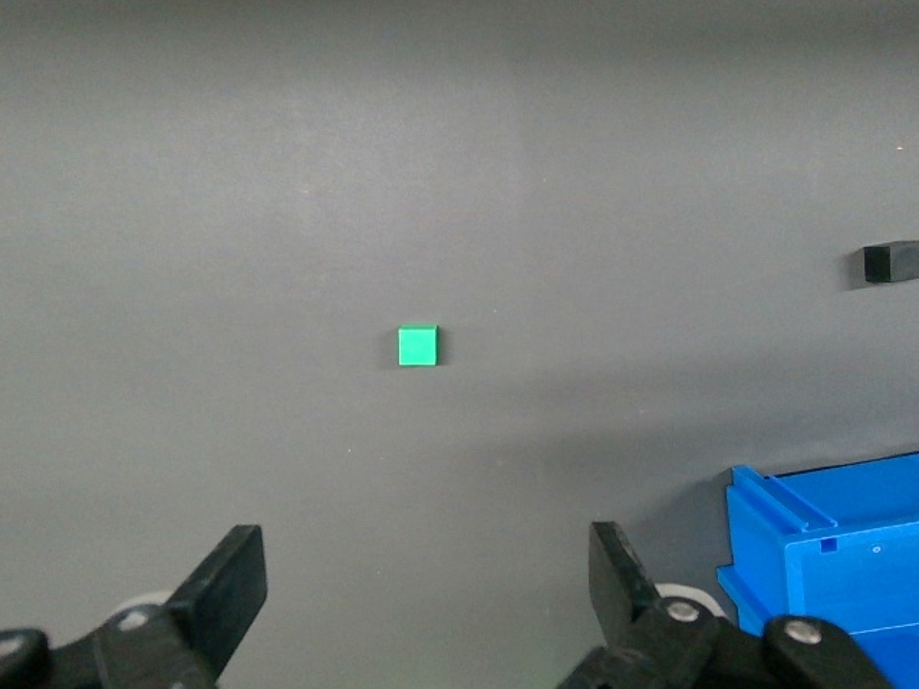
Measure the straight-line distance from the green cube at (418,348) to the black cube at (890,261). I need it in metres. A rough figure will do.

Straight line: 0.45 m.

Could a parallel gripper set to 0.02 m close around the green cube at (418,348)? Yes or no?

No.

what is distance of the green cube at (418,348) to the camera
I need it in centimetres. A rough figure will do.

Looks like 53 cm.

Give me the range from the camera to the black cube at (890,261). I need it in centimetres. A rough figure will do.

Maybe 52 cm.

